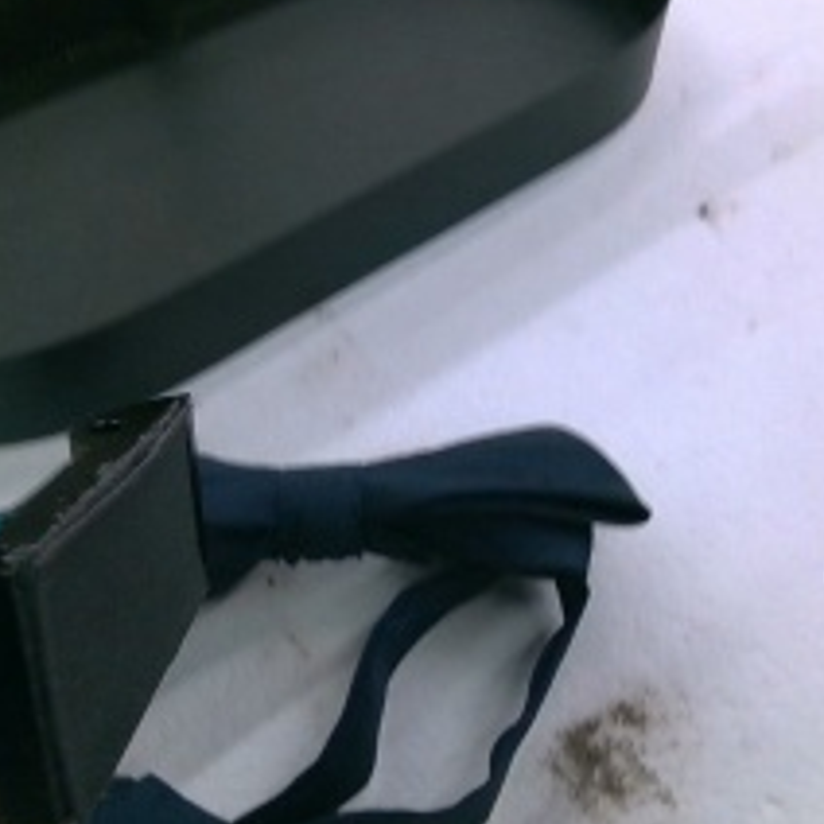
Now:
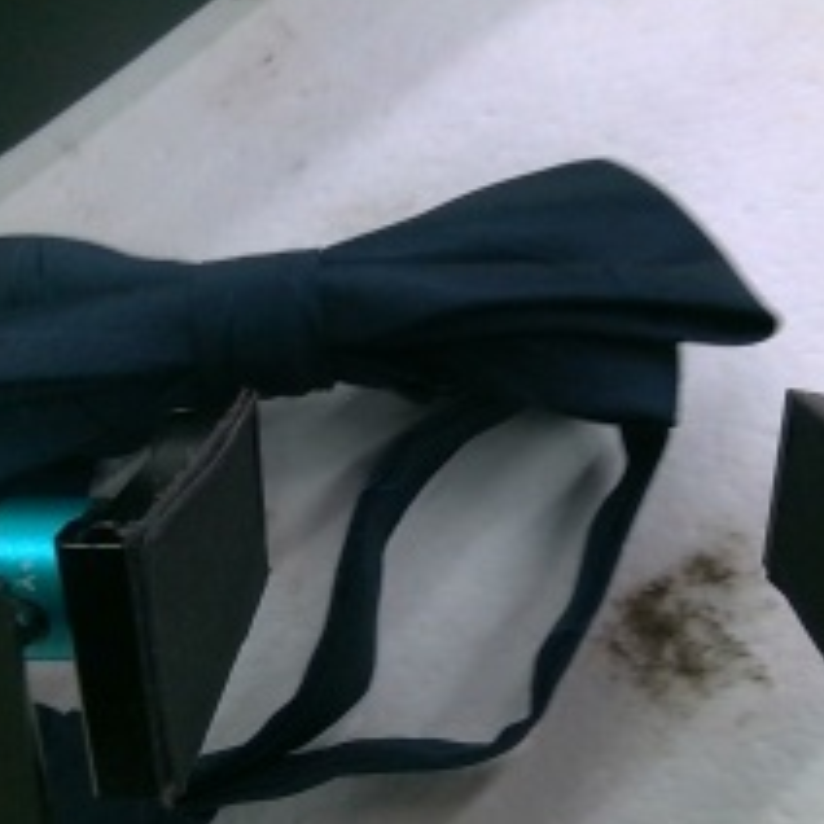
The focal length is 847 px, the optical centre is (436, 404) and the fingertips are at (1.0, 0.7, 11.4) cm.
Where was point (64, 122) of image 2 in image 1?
[193, 386]
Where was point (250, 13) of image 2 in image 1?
[325, 327]
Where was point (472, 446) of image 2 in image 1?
[457, 614]
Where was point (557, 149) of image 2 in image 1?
[527, 419]
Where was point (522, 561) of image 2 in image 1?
[488, 700]
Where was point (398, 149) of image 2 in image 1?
[417, 415]
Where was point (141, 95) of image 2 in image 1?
[247, 373]
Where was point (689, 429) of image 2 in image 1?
[614, 609]
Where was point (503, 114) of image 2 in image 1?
[491, 397]
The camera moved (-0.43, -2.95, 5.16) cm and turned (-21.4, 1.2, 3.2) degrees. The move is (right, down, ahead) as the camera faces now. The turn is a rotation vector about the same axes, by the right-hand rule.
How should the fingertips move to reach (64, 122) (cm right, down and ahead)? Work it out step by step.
Same point in image 1: (193, 386)
Lens distortion: small
With the camera's turn undone = (193, 386) rotated by (21.4, -1.2, -3.2) degrees = (143, 66)
Shift in x = 143 - 64 = 79 px
Pixels from centre = 143 - 436 = -293 px
Depth = (focal length * move right - pixels from centre * move ahead) / shift = (847 * (-0.43) - (-293) * 5.16) / 79 = (-364.21 - (-1511.88)) / 79 = 1147.67 / 79 = 14.5 cm
Right of the camera = (x - centre x) * depth / focal length = (64 - 436) * 14.5 / 847 = -6.4 cm
Down from the camera = (y - centre y) * depth / focal length = (122 - 404) * 14.5 / 847 = -4.8 cm
From the fingertips = (right, down, depth) - fingertips = (-6.4, -4.8, 14.5) - (1.0, 0.7, 11.4) = (-7.4, -5.5, 3.1) cm
Would closing now pinch that exact spot? no
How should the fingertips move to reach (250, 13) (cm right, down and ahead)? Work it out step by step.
Same point in image 1: (325, 327)
Lens distortion: small
With the camera's turn undone = (325, 327) rotated by (21.4, -1.2, -3.2) degrees = (279, -13)
Shift in x = 279 - 250 = 29 px
Pixels from centre = 279 - 436 = -157 px
Depth = (focal length * move right - pixels from centre * move ahead) / shift = (847 * (-0.43) - (-157) * 5.16) / 29 = (-364.21 - (-810.12)) / 29 = 445.91 / 29 = 15.4 cm
Right of the camera = (x - centre x) * depth / focal length = (250 - 436) * 15.4 / 847 = -3.4 cm
Down from the camera = (y - centre y) * depth / focal length = (13 - 404) * 15.4 / 847 = -7.1 cm
From the fingertips = (right, down, depth) - fingertips = (-3.4, -7.1, 15.4) - (1.0, 0.7, 11.4) = (-4.4, -7.8, 4.0) cm
Would closing now pinch that exact spot? no
